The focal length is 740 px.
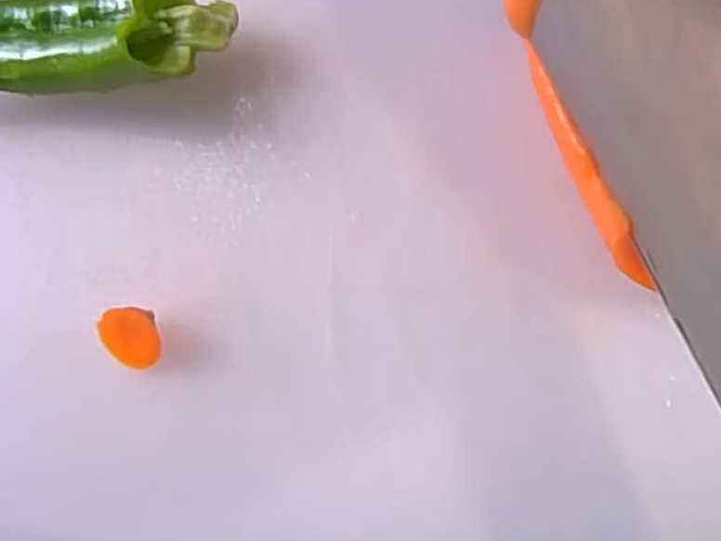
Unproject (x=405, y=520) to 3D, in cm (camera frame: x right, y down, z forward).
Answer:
(1.3, 6.7, 20.0)

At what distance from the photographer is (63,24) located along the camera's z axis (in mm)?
240

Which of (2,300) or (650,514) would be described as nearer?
(650,514)

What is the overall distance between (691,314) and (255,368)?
0.393 feet

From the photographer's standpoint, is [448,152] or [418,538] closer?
[418,538]

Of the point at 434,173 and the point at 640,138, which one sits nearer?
the point at 640,138

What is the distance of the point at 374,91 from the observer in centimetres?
23.3

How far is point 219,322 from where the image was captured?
0.733 ft

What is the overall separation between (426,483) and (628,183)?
0.316 ft

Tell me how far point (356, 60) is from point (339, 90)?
12 mm

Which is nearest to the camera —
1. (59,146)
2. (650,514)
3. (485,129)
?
(650,514)

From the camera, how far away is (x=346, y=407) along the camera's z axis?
211 millimetres

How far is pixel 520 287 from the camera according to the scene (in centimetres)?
21.2

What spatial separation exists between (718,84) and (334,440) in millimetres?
135

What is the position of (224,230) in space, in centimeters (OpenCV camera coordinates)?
(-4.0, -1.2, 23.0)

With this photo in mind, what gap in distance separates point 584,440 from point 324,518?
0.074m

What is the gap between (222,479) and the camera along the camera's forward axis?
21.0cm

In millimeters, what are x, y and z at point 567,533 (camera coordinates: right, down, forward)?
(56, 70, 193)

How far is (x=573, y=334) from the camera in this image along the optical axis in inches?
8.11

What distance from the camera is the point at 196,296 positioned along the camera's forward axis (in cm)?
22.6

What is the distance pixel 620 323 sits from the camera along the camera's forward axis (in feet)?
0.667

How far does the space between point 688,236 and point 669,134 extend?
0.074 ft

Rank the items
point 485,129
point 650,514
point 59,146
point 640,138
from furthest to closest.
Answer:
point 59,146 → point 485,129 → point 650,514 → point 640,138
